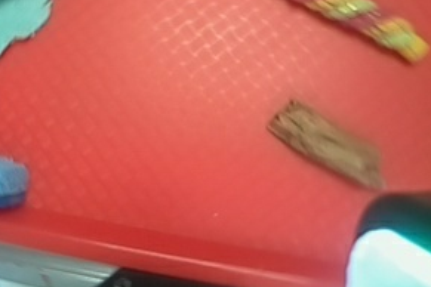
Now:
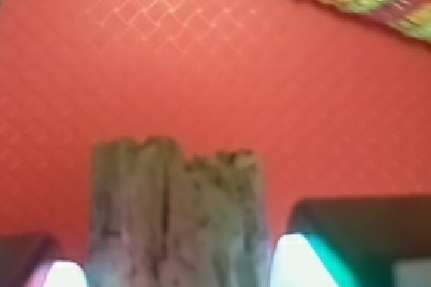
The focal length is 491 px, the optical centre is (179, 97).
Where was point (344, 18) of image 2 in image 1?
[328, 24]
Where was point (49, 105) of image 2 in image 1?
[87, 60]
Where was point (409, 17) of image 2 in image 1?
[379, 25]
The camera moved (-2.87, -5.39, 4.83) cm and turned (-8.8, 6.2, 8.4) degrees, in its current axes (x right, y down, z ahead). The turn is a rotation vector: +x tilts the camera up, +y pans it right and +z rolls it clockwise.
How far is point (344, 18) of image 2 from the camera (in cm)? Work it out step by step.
In image 1: (328, 24)
Lens distortion: small
With the camera's turn undone = (328, 24) rotated by (8.8, -6.2, -8.4) degrees = (258, -70)
Disparity in y = -70 − 18 = -88 px
Pixels from centre = -70 − 97 = -167 px
Depth = (focal length × move down − pixels from centre × move ahead) / disparity = (491 × (-5.39) − (-167) × 4.83) / (-88) = (-2646.49 − (-806.61)) / (-88) = -1839.88 / (-88) = 20.9 cm
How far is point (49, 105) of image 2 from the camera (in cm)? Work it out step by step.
In image 1: (87, 60)
Lens distortion: small
With the camera's turn undone = (87, 60) rotated by (8.8, -6.2, -8.4) degrees = (18, -1)
Disparity in y = -1 − 105 = -106 px
Pixels from centre = -1 − 97 = -98 px
Depth = (focal length × move down − pixels from centre × move ahead) / disparity = (491 × (-5.39) − (-98) × 4.83) / (-106) = (-2646.49 − (-473.34)) / (-106) = -2173.15 / (-106) = 20.5 cm
